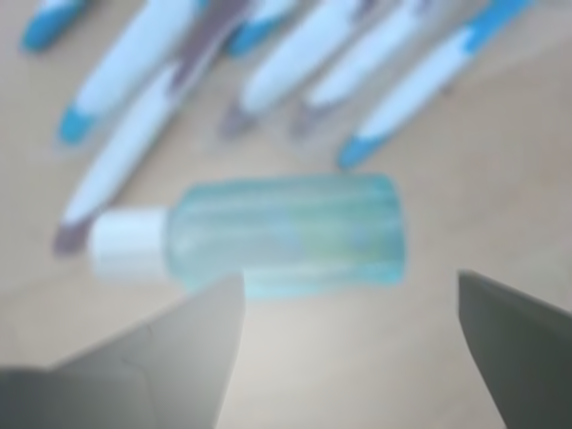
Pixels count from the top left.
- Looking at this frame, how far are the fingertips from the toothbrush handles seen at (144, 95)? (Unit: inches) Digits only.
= 3.5
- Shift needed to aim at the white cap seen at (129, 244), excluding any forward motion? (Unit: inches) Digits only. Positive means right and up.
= (-2.4, +0.4)
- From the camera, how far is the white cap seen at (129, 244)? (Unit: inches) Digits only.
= 4.3
